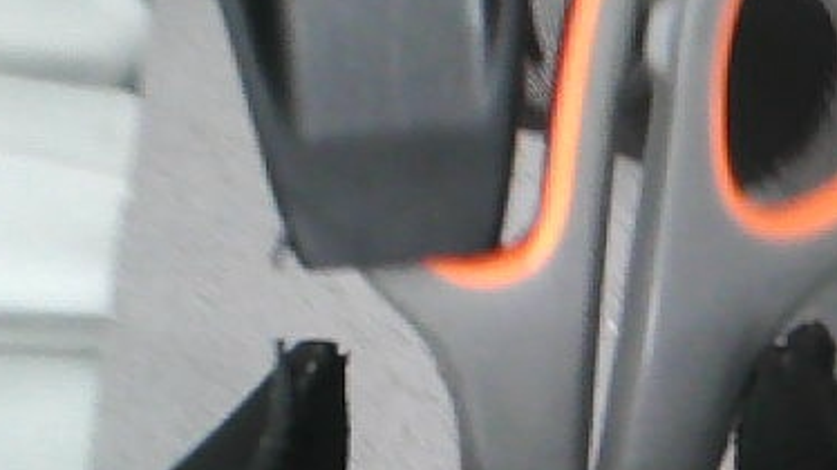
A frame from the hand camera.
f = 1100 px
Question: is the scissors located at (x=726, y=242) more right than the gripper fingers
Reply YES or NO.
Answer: YES

